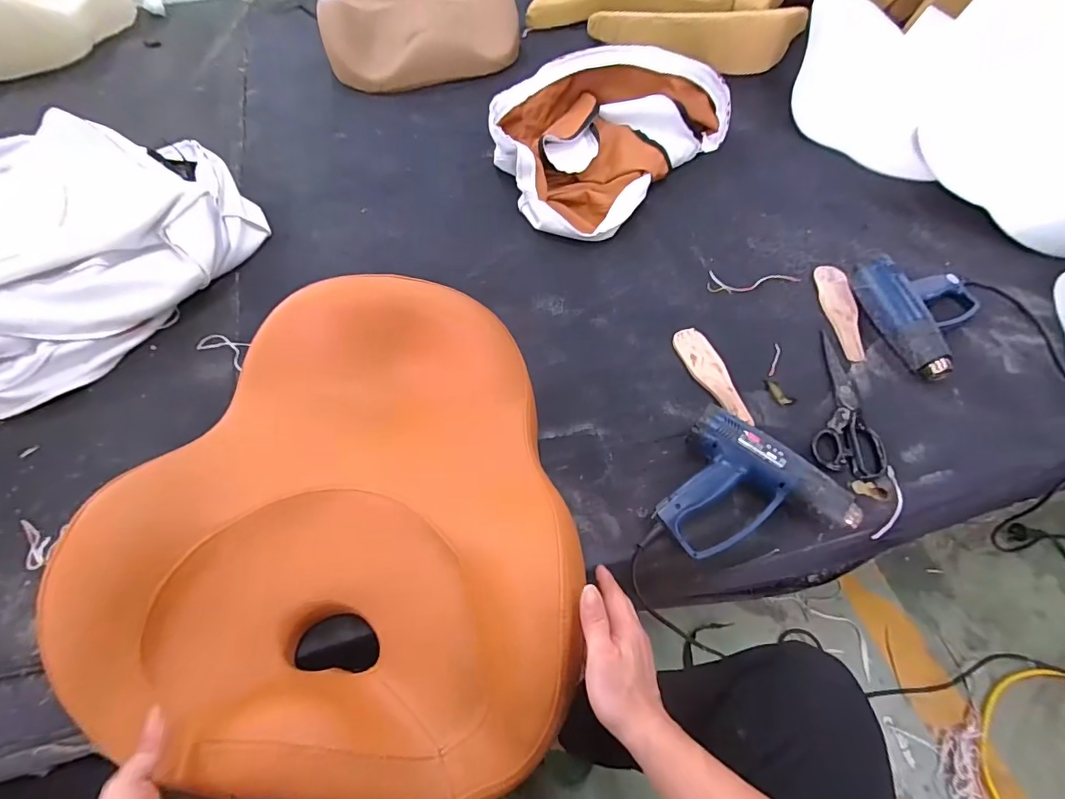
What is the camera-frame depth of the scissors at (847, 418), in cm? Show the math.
Opposite edges: (820, 334), (887, 473)
True size across the line of sight ≈ 24.6 cm
Size in the image = √((887 − 820)² + (473 − 334)²) = 154 px
Focal length ≈ 480 px
Distance = focal length × true size ÷ size in the image = 480 × 24.6 ÷ 154 = 76.7 cm
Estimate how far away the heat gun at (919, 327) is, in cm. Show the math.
Opposite edges: (859, 263), (947, 373)
True size across the line of sight ≈ 24.6 cm
Size in the image = √((947 − 859)² + (373 − 263)²) = 141 px
Distance = focal length × true size ÷ size in the image = 480 × 24.6 ÷ 141 = 83.7 cm
